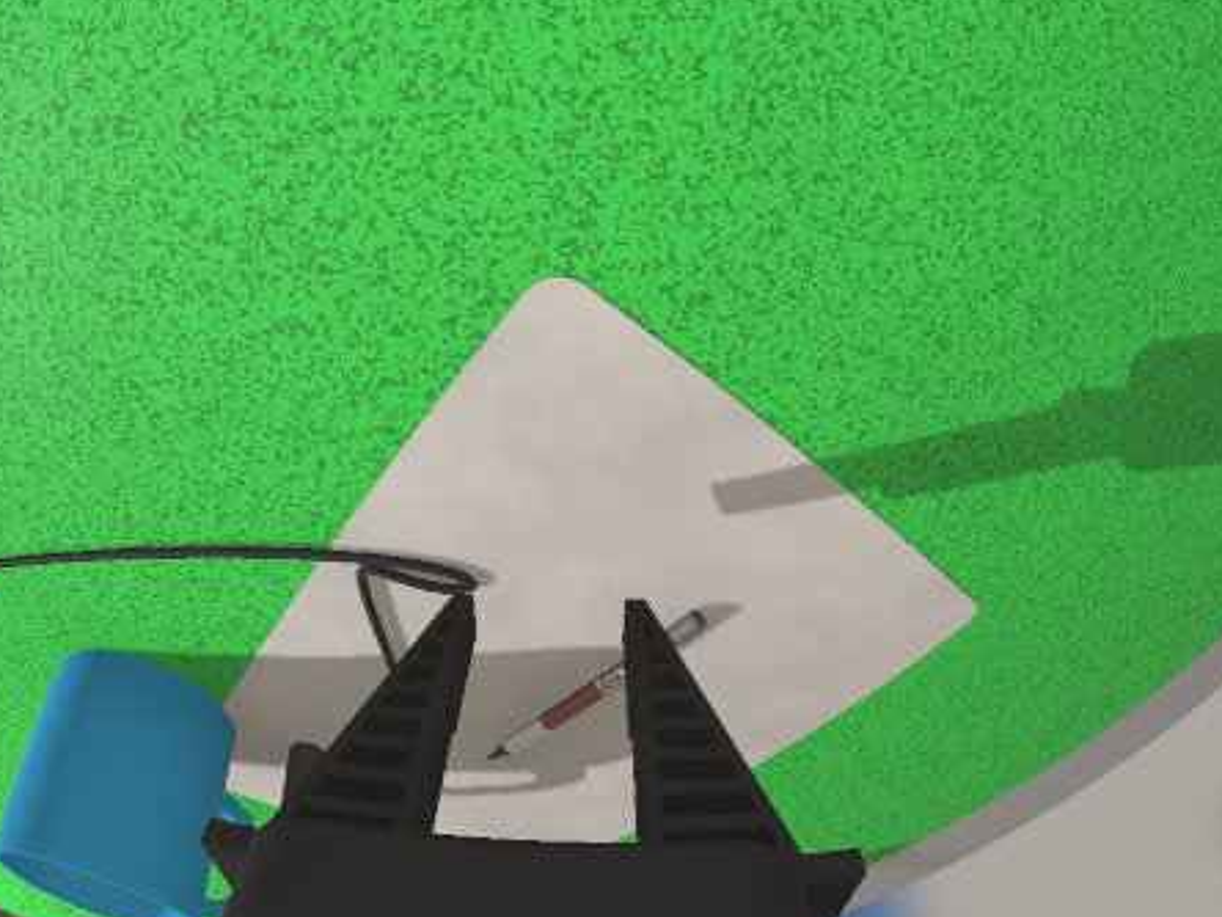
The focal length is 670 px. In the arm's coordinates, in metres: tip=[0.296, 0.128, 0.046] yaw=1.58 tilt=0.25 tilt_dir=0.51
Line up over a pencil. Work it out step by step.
Pencil: at (590, 692)
Going straight down, the gripper lands at: (540, 516)
Error right in the image: about 0.017 m
Error up in the image: about -0.087 m
Image right, in the arm's axes = (cos(yaw), sin(yaw)) = (cos(1.58), sin(1.58)) = (-0.009, 1.000)
Image up, in the arm's axes = (-sin(yaw), cos(yaw)) = (-1.000, -0.009)
Move = error right * image right + error up * image up = 0.017 * (-0.009, 1.000) + (-0.087) * (-1.000, -0.009) = (0.087, 0.018) m
Target = tip + move = (0.296, 0.128) + (0.087, 0.018) = (0.383, 0.146) m
Length of the move = sqrt(0.087^2 + 0.018^2) = 0.089 m
Lined up before the move (within 0.02 m)? 0.089 >= 0.02, so no
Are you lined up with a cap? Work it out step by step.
Cap: at (298, 766)
Going straight down, the gripper lands at: (540, 516)
Error right in the image: about -0.111 m
Error up in the image: about -0.131 m
Image right, in the arm's axes = (cos(yaw), sin(yaw)) = (cos(1.58), sin(1.58)) = (-0.009, 1.000)
Image up, in the arm's axes = (-sin(yaw), cos(yaw)) = (-1.000, -0.009)
Move = error right * image right + error up * image up = -0.111 * (-0.009, 1.000) + (-0.131) * (-1.000, -0.009) = (0.132, -0.110) m
Target = tip + move = (0.296, 0.128) + (0.132, -0.110) = (0.428, 0.018) m
Length of the move = sqrt(0.132^2 + (-0.110)^2) = 0.172 m
Lined up (within 0.02 m)? 0.172 >= 0.02, so no
